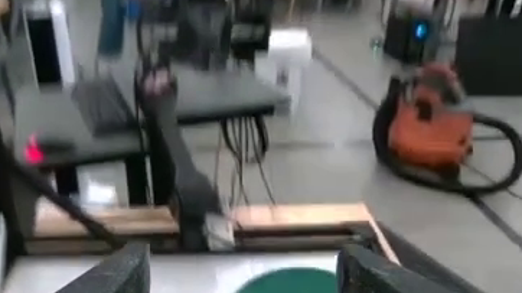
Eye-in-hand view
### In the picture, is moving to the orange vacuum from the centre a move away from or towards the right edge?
towards

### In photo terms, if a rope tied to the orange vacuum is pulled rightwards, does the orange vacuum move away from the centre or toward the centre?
away from the centre

